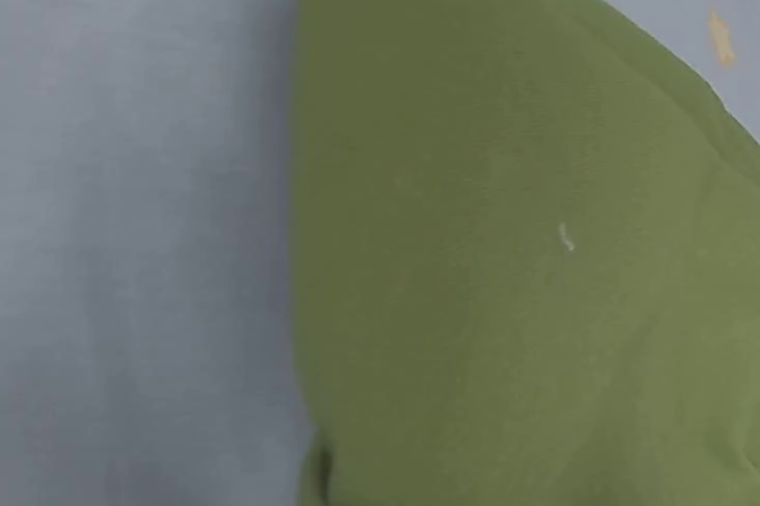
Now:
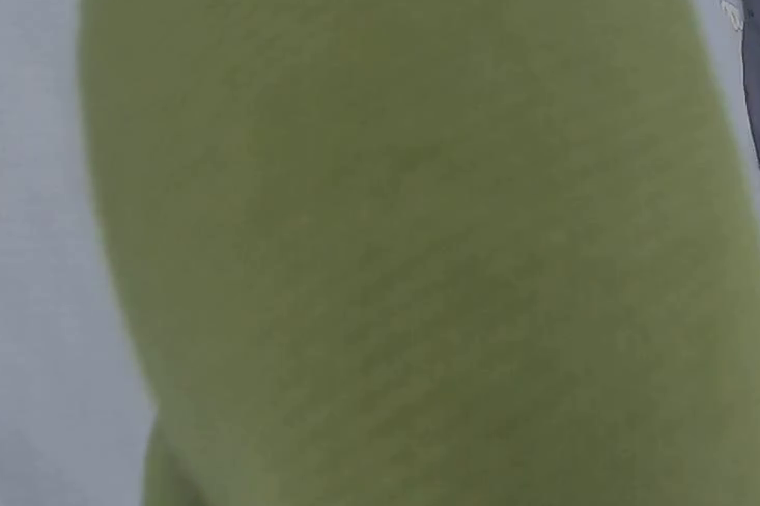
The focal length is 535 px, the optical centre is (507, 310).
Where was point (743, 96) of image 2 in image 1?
out of view
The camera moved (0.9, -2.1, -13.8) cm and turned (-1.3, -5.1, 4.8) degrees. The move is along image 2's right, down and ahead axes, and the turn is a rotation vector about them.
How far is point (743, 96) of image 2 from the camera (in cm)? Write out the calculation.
Match in image 1: out of view, so can't triangulate
Depth by eye ≈ 51.2 cm
